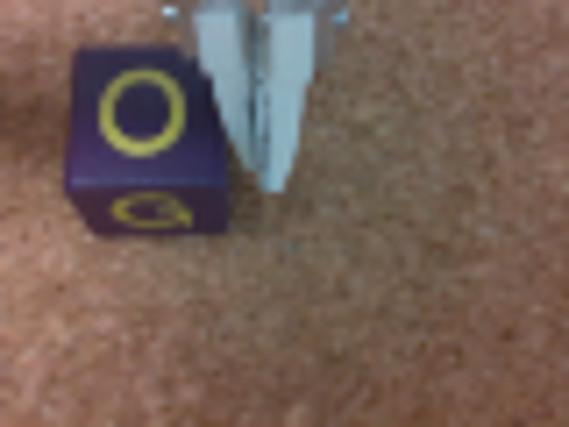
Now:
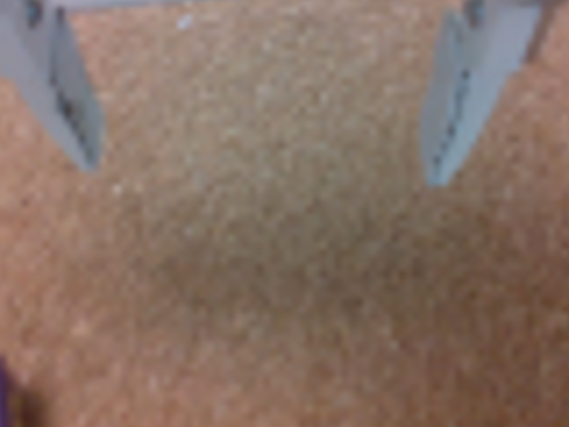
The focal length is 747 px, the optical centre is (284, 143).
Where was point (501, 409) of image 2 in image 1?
out of view
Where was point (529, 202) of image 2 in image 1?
out of view
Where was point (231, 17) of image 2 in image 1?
out of view
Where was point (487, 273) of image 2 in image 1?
out of view
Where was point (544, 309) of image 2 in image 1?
out of view
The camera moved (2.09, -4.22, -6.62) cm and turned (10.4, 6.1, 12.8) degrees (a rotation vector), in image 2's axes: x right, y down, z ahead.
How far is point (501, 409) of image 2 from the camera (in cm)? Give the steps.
Match in image 1: out of view, so can't triangulate
Estimated depth ≈ 26.3 cm
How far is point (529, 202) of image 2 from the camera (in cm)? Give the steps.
Match in image 1: out of view, so can't triangulate
Estimated depth ≈ 31.2 cm
